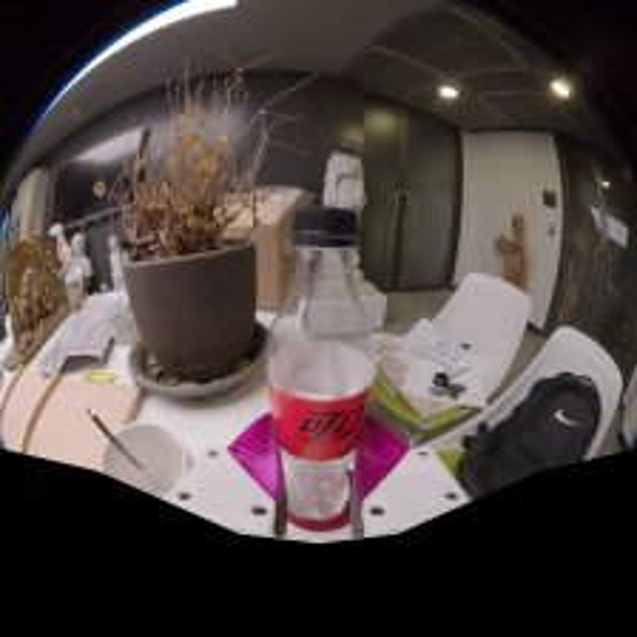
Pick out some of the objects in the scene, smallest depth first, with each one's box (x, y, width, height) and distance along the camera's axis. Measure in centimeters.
- white cup: [102, 421, 89, 77]; 17.1 cm
- dark plant pot: [122, 242, 134, 139]; 28.6 cm
- plant saucer: [128, 321, 139, 80]; 32.5 cm
- cardboard box: [225, 188, 88, 125]; 58.1 cm
- white chair: [432, 273, 100, 122]; 83.3 cm
- white statue: [324, 151, 54, 145]; 181.6 cm
- wooden statue: [495, 213, 31, 80]; 210.4 cm

